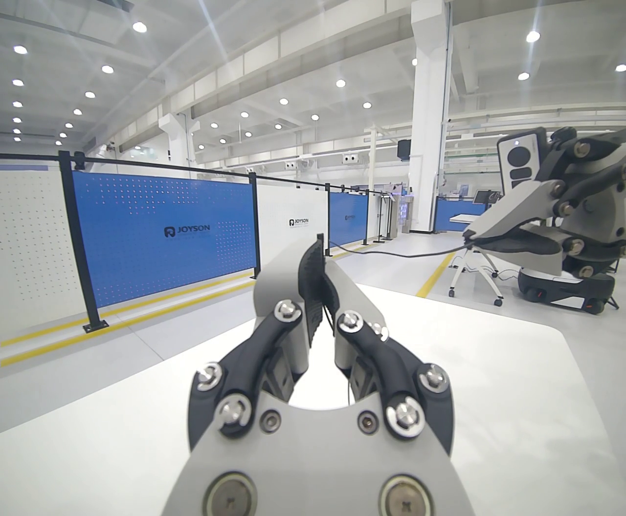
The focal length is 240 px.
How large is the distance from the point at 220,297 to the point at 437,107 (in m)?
4.151

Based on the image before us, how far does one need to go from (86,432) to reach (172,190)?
2.021m

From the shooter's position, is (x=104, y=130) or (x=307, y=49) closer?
(x=307, y=49)

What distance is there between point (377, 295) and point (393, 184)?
17.589 feet

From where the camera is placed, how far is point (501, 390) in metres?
0.321

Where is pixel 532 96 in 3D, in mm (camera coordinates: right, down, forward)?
(4163, -3144, 4127)

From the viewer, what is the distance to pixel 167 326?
5.324 feet

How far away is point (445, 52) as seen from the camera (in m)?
3.304

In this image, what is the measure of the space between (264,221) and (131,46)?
13.820 ft

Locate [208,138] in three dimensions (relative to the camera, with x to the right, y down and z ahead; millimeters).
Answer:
(-2977, -3237, 6186)

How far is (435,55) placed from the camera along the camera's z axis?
11.159 ft

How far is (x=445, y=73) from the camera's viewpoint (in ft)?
11.116

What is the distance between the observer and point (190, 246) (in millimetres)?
2032

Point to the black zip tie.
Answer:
[390, 253]

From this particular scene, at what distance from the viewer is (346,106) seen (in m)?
5.442

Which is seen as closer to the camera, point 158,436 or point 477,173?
point 158,436

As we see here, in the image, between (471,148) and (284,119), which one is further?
(284,119)

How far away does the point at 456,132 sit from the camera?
493.9 cm
